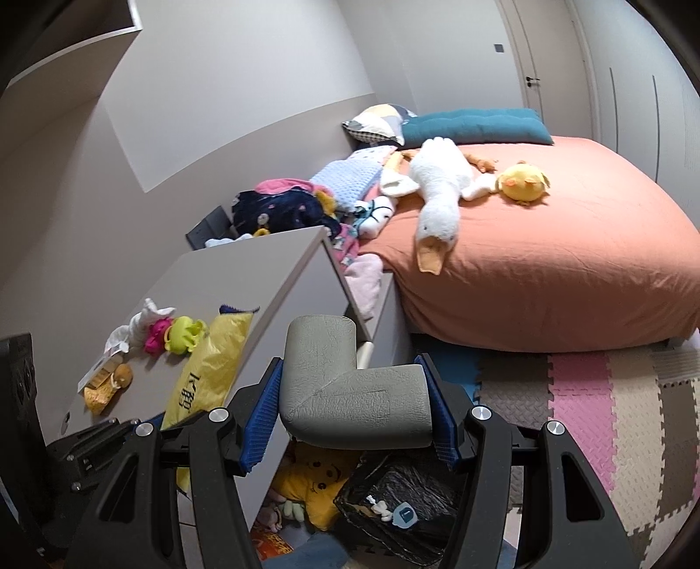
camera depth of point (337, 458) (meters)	0.745
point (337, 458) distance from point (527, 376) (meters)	0.726
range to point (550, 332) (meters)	0.728
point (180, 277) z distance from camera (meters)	0.529
